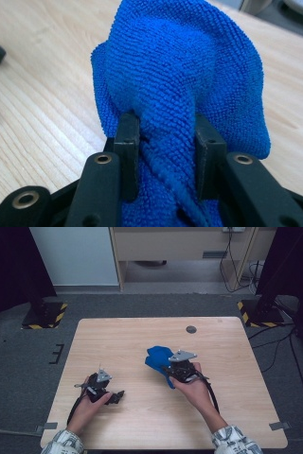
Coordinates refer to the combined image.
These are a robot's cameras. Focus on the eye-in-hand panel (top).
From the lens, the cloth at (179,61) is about 9.3 cm away.
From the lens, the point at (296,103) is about 24.5 cm away.
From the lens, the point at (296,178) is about 18.9 cm away.
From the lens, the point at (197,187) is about 8.2 cm away.
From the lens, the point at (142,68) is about 9.4 cm away.
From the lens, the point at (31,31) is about 29.3 cm away.
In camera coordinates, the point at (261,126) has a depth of 12.0 cm.
